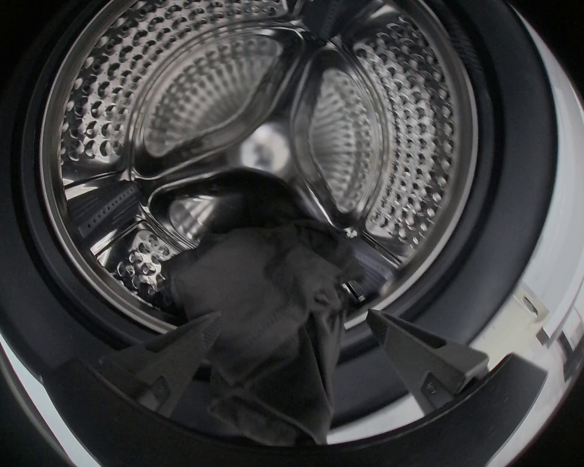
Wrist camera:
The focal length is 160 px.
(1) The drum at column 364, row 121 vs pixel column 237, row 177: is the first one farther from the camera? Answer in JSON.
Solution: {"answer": true}
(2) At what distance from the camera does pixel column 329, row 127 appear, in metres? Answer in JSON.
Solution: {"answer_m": 0.251}
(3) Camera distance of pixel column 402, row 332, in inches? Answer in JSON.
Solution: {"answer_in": 2.2}
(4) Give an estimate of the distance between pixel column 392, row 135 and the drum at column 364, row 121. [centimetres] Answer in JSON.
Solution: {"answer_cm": 6.8}
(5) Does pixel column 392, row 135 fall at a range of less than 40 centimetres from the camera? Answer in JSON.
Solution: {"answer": true}
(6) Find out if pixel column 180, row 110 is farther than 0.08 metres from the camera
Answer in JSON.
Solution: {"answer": true}
